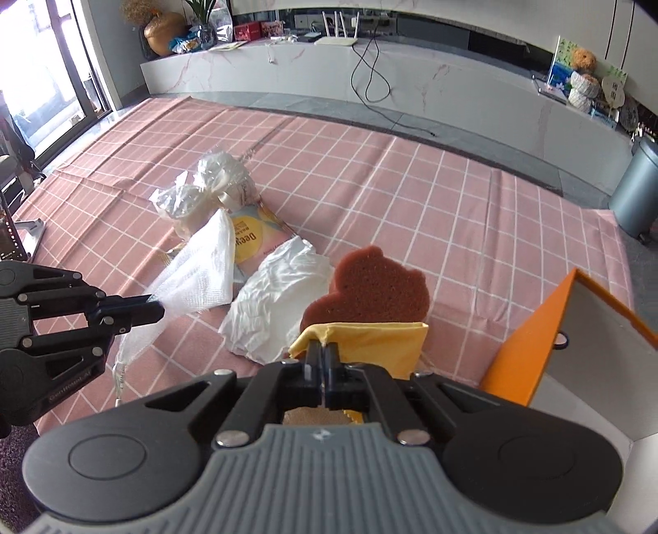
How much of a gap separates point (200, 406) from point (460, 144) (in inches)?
53.37

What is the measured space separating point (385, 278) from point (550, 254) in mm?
232

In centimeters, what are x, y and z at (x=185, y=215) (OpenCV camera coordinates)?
(-14.0, -6.2, 28.4)

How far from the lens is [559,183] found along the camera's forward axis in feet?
3.236

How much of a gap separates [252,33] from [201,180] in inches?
69.27

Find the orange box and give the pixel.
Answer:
(531, 341)

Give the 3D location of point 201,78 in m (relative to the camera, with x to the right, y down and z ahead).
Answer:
(-0.809, -1.303, 1.604)

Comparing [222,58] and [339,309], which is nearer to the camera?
[339,309]

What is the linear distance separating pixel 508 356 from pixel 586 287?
76mm

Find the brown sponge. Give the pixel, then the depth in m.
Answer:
(370, 283), 0.227 m

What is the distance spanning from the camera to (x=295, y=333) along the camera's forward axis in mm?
231

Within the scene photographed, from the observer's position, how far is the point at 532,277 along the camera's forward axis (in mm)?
278

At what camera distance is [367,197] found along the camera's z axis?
0.354 meters

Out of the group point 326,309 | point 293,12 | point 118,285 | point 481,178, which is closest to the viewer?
point 326,309

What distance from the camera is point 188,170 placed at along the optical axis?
421mm

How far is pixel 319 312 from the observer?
0.681 feet

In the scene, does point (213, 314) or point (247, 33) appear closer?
point (213, 314)

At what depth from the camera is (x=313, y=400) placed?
90mm

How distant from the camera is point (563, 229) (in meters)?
0.314

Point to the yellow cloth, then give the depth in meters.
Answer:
(370, 341), 0.136 meters
